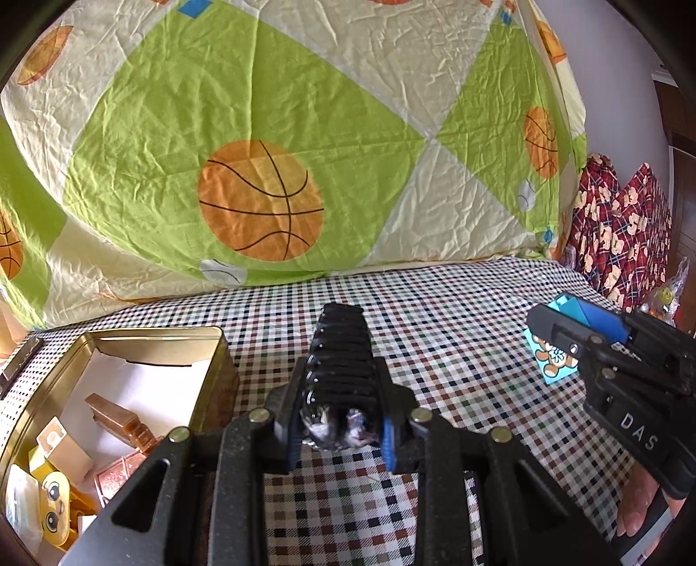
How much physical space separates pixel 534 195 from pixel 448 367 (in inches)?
17.18

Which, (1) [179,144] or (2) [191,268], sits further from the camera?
(2) [191,268]

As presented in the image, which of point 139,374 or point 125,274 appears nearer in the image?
point 139,374

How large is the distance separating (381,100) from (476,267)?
1.013ft

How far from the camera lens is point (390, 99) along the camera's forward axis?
0.276m

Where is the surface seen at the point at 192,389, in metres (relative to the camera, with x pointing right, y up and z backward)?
(-0.130, -0.081, -0.198)

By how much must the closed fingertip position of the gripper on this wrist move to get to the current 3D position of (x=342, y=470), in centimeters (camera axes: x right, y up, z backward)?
(0.2, -7.8, -1.7)

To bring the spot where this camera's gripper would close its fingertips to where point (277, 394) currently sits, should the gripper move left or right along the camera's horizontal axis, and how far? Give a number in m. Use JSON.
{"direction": "left", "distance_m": 0.022}

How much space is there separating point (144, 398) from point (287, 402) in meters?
0.199

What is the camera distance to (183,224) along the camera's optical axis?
279 millimetres

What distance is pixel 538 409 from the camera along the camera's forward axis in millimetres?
167

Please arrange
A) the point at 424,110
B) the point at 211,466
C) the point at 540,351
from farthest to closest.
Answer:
the point at 424,110 → the point at 540,351 → the point at 211,466

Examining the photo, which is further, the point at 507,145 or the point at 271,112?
the point at 507,145

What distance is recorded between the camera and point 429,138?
0.315m

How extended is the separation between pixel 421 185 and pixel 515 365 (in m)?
0.267

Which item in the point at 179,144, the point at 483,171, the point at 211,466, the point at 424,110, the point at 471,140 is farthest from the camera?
the point at 483,171

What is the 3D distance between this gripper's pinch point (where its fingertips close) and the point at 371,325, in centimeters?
16.9

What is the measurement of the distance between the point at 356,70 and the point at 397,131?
0.335ft

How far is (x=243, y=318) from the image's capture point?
311 millimetres

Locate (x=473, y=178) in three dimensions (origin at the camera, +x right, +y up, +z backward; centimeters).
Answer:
(21.5, 19.2, -36.0)

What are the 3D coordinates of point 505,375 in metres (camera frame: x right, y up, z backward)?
(0.156, -0.074, -0.209)

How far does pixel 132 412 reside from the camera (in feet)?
0.419

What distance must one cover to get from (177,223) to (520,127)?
0.591 metres

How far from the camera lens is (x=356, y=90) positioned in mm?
261

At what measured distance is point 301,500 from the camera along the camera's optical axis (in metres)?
0.127

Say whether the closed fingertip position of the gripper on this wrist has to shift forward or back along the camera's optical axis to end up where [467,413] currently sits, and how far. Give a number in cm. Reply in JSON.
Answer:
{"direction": "forward", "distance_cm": 4.9}

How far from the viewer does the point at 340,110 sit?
27.0 centimetres
